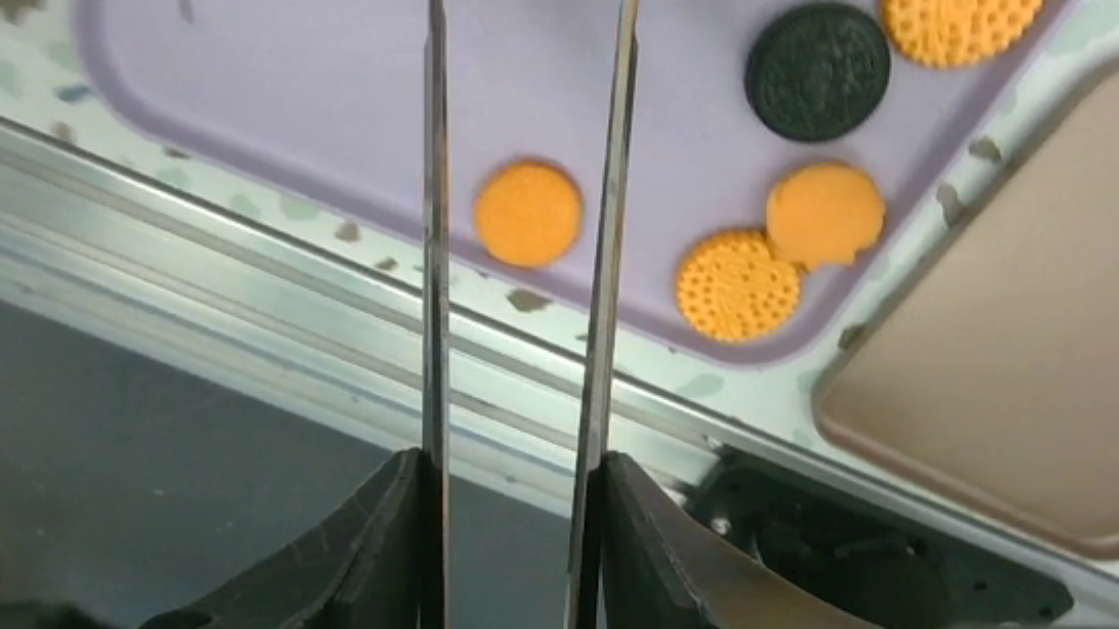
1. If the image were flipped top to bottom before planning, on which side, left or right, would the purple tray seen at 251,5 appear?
left
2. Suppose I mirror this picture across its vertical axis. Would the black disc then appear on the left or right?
left
